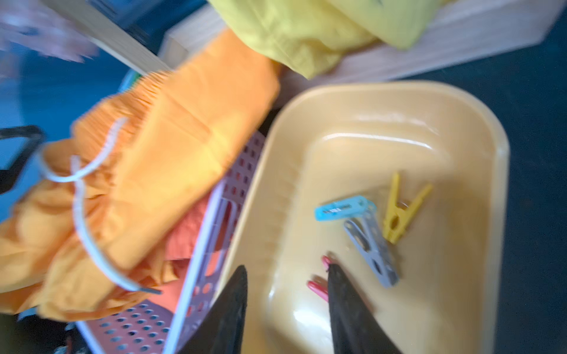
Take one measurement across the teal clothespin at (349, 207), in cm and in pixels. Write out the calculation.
True size ≈ 5.7 cm
Edges: (314, 213), (374, 203)
Size in the image = √((374 - 314)² + (213 - 203)²) = 61 px
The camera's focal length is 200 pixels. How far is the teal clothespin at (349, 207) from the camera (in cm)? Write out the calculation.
Depth = focal length × true size / size in the image = 200 × 5.7 / 61 = 18.7 cm
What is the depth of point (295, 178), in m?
0.227
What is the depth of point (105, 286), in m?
0.169
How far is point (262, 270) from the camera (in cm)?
20.5
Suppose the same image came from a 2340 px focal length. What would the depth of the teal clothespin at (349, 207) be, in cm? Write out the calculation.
Depth = focal length × true size / size in the image = 2340 × 5.7 / 61 = 218.7 cm
